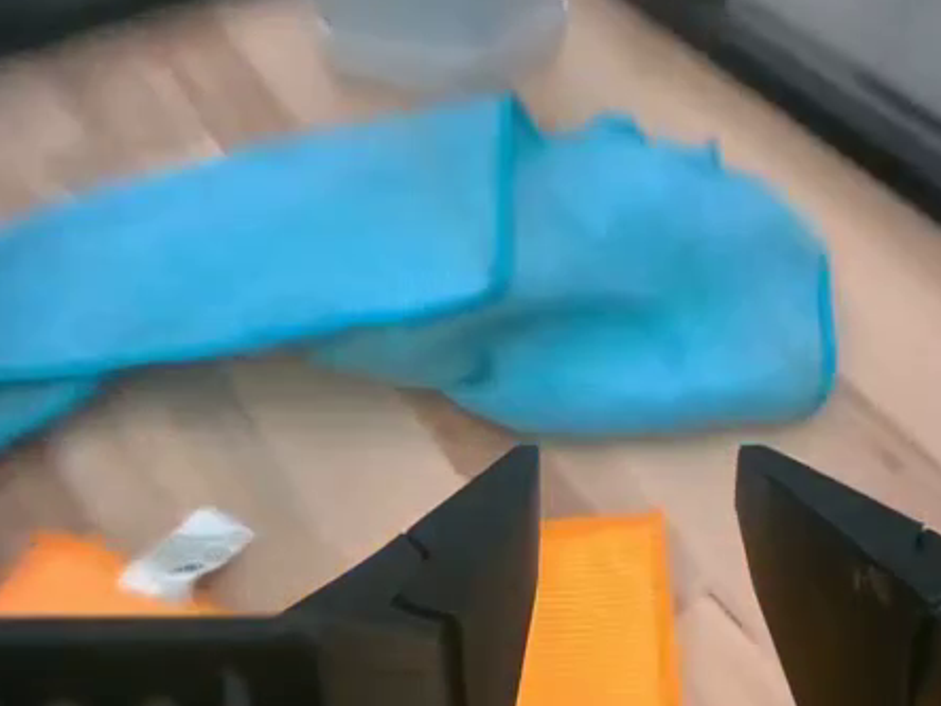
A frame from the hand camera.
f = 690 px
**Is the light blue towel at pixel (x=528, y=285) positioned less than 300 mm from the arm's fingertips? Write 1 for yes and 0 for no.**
1

